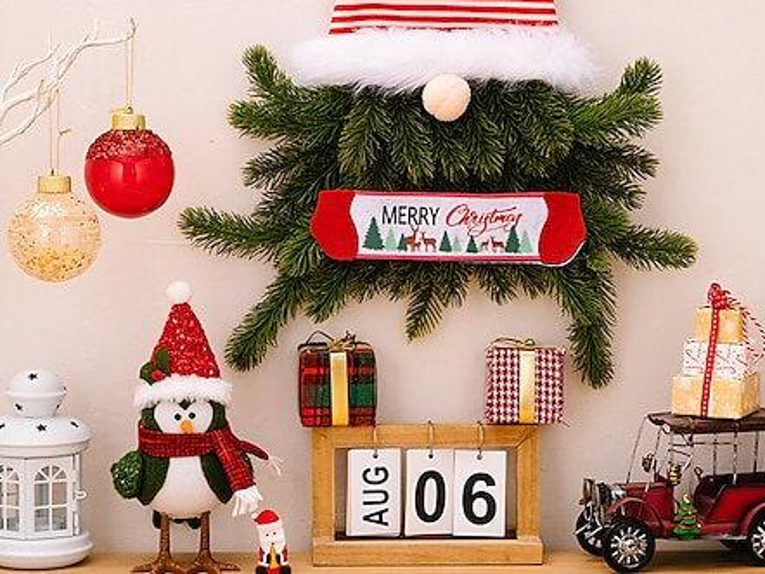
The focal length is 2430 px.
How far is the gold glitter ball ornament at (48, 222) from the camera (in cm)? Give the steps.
Opposite edges: (54, 175), (54, 283)
True size ≈ 7.3 cm
Size in pixels = 283 - 175 = 108 px
Depth = focal length * true size / size in pixels = 2430 * 7.3 / 108 = 164.2 cm
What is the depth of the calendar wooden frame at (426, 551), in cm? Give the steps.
Opposite edges: (311, 496), (540, 493)
True size ≈ 16.0 cm
Size in pixels = sqrt((540 - 311)^2 + (496 - 493)^2) = 229 px
Depth = focal length * true size / size in pixels = 2430 * 16.0 / 229 = 169.8 cm
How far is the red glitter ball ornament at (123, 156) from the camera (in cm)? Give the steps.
Opposite edges: (129, 107), (129, 219)
True size ≈ 7.6 cm
Size in pixels = 219 - 107 = 112 px
Depth = focal length * true size / size in pixels = 2430 * 7.6 / 112 = 164.9 cm
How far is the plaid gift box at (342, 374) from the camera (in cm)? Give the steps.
Opposite edges: (322, 332), (322, 427)
True size ≈ 6.6 cm
Size in pixels = 427 - 332 = 95 px
Depth = focal length * true size / size in pixels = 2430 * 6.6 / 95 = 168.8 cm
